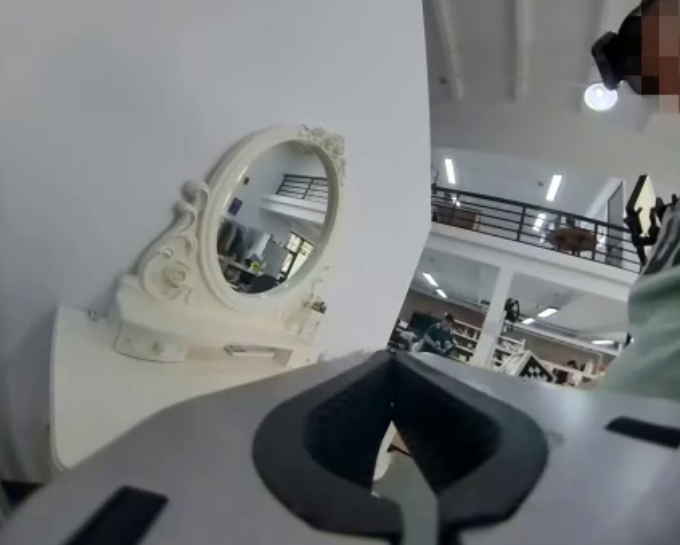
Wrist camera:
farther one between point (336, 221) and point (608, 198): point (608, 198)
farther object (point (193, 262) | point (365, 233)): point (365, 233)
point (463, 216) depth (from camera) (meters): 4.03
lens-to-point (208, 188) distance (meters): 0.59
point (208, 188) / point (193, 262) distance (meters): 0.20
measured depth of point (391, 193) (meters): 1.39
